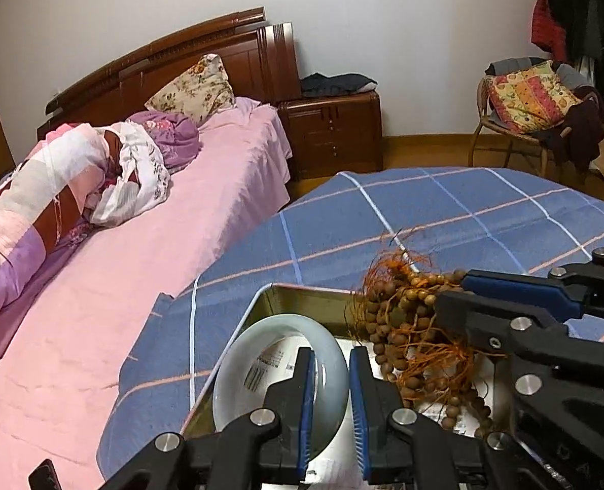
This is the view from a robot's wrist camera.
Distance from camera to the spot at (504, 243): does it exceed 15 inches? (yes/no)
no
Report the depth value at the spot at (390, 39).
63.1 inches
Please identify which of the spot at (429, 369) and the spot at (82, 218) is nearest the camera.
the spot at (429, 369)
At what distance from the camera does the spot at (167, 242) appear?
25.3 inches
